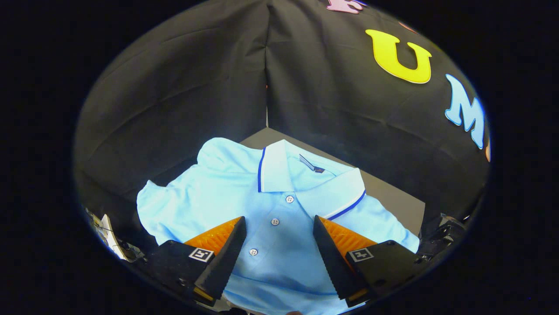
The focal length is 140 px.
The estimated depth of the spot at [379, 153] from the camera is 610 mm.
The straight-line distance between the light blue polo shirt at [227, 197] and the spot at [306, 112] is 629 mm.
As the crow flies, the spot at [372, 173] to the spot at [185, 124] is 971 mm.
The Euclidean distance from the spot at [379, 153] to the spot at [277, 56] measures 734 mm.
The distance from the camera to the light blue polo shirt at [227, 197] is 169 mm.
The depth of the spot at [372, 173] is 705 mm.
